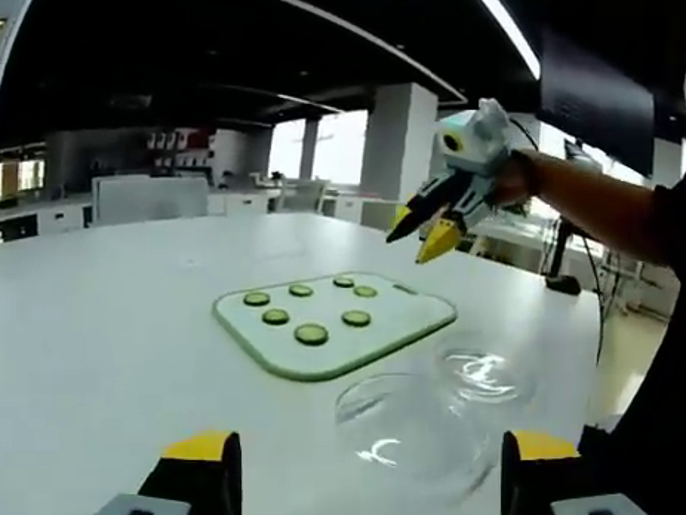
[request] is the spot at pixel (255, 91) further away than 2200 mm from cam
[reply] Yes
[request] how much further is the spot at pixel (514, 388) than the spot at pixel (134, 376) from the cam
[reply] About 35 mm
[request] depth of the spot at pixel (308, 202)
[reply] About 2990 mm
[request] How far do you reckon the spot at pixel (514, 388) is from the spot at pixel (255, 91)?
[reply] About 5529 mm
